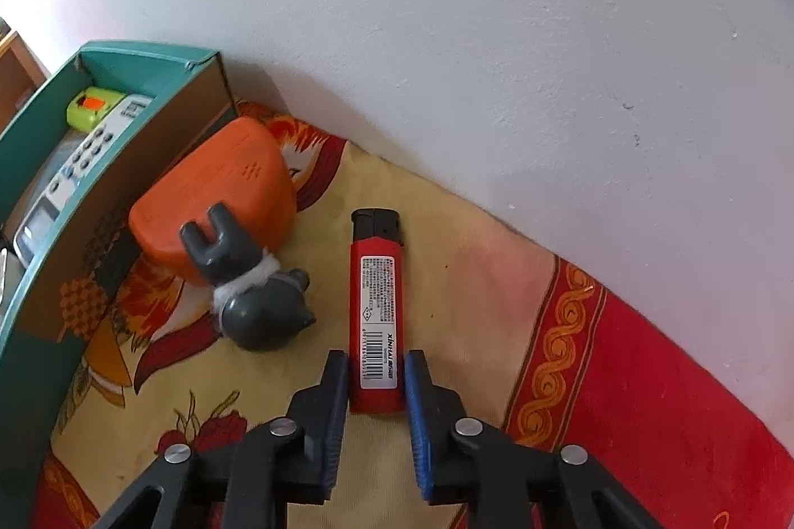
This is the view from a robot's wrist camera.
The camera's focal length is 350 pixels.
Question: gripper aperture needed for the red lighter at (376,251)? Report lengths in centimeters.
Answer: 1.9cm

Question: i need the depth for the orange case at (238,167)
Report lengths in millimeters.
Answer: 118mm

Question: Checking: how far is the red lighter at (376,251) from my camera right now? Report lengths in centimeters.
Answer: 13.1cm

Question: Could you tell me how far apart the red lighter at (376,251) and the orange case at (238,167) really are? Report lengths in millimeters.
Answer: 61mm

